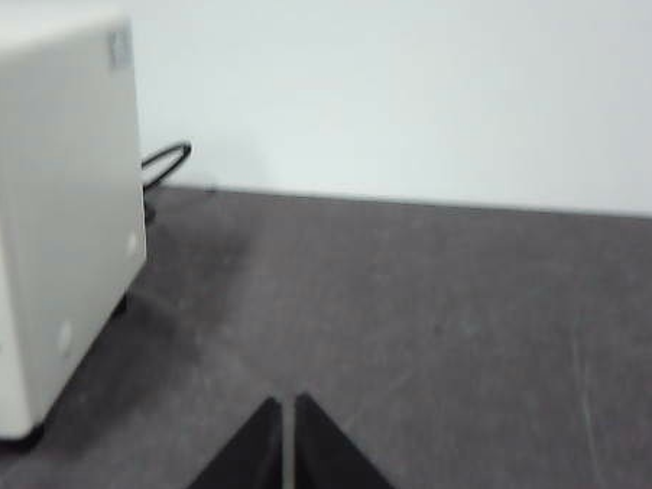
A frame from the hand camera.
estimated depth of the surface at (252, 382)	39 cm
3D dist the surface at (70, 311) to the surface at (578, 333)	35 cm
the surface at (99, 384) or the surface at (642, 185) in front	The surface at (99, 384)
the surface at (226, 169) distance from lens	71 cm
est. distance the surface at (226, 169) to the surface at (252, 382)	37 cm
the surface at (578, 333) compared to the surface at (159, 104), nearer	The surface at (578, 333)
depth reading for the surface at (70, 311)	33 cm
